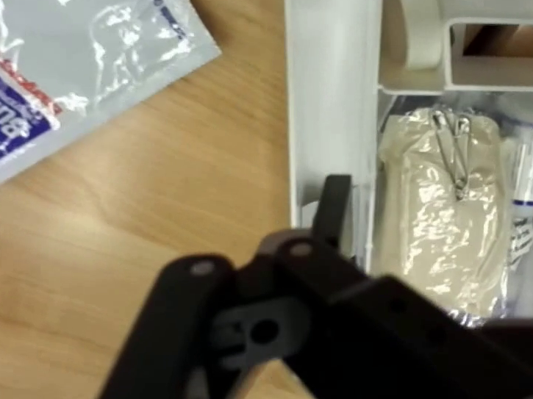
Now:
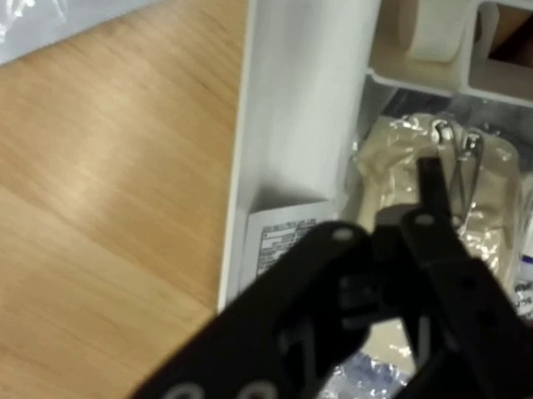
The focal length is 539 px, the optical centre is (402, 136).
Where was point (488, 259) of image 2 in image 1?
[487, 208]
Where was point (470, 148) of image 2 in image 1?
[462, 128]
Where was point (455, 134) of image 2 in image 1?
[449, 120]
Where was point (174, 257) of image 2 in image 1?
[245, 253]
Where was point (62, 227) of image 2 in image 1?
[153, 246]
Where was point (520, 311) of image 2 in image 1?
[522, 242]
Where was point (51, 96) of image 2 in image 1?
[133, 145]
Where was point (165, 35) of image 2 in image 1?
[215, 83]
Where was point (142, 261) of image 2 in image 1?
hidden
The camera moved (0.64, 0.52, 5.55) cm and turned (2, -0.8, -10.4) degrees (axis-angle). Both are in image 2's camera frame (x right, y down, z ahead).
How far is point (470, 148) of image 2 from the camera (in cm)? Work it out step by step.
Match in image 1: (462, 128)
Lens distortion: small
Corrected for the turn = (462, 128) rotated by (-2, 0.8, 10.4) degrees = (468, 158)
Parallax in y = 158 - 148 = 10 px
Pixels from centre = 158 - 136 = 22 px
Depth = (focal length × move down - pixels from centre × move ahead) / parallax = (539 × 0.52 - 22 × 5.55) / 10 = (280.28 - 122.1) / 10 = 158.18 / 10 = 15.8 cm
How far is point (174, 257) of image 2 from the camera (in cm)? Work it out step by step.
Match in image 1: (245, 253)
Lens distortion: small
Corrected for the turn = (245, 253) rotated by (-2, 0.8, 10.4) degrees = (232, 242)
Parallax in x = 232 - 174 = 58 px
Pixels from centre = 232 - 402 = -170 px
Depth = (focal length × move right - pixels from centre × move ahead) / parallax = (539 × 0.64 - (-170) × 5.55) / 58 = (344.96 - (-943.5)) / 58 = 1288.46 / 58 = 22.2 cm
